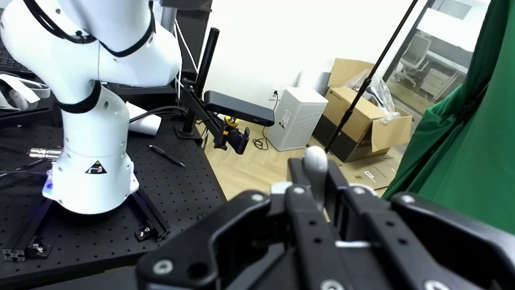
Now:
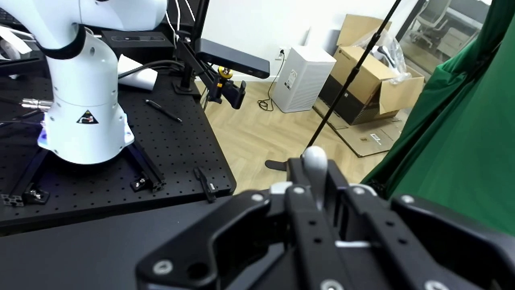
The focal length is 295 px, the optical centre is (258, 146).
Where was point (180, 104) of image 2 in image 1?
[182, 148]
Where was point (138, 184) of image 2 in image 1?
[143, 234]
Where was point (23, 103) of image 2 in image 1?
[31, 153]
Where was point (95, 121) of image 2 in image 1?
[103, 170]
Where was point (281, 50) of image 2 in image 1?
[275, 91]
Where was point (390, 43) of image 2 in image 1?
[377, 84]
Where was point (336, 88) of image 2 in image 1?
[329, 126]
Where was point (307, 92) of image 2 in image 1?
[301, 131]
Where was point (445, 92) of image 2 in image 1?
[436, 133]
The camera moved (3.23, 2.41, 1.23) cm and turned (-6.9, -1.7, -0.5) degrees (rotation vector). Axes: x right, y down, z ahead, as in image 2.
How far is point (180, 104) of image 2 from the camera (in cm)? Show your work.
Match in image 1: (182, 148)
Lens distortion: small
Without the rotation = (182, 148) rotated by (6.9, 1.7, 0.5) degrees = (191, 112)
Shift in x = 191 - 180 = 11 px
Pixels from centre = 191 - 258 = -67 px
Depth = (focal length * move right - pixels from centre * move ahead) / shift = (295 * 3.23 - (-67) * 1.23) / 11 = (952.85 - (-82.41)) / 11 = 1035.26 / 11 = 94.1 cm
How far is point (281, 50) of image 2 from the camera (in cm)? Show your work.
Match in image 1: (275, 91)
Lens distortion: small
Without the rotation = (275, 91) rotated by (6.9, 1.7, 0.5) degrees = (285, 53)
Shift in x = 285 - 281 = 4 px, too small to triangulate
Estimated depth ~ 264.6 cm
